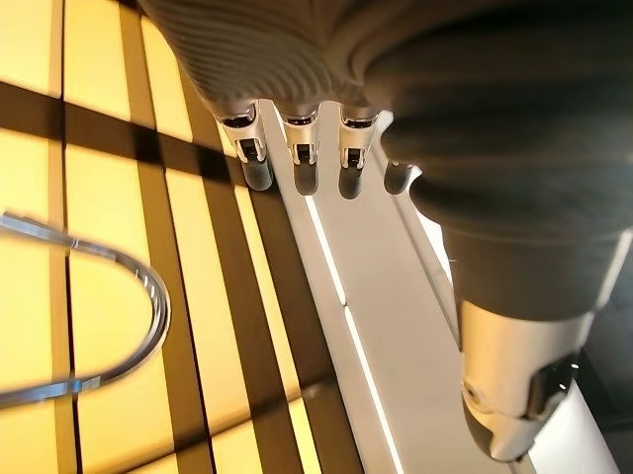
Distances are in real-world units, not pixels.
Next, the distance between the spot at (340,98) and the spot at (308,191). Estimated: 10 cm.
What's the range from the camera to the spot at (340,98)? Around 9 cm.
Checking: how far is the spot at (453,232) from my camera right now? Close to 7 cm.
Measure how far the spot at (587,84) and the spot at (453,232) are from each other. About 3 cm apart.
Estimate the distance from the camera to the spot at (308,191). Roughly 19 cm from the viewpoint.
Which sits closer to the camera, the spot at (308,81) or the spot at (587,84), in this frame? The spot at (587,84) sits closer.
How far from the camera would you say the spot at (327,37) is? 7 cm or so.
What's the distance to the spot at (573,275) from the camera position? It's 6 cm away.
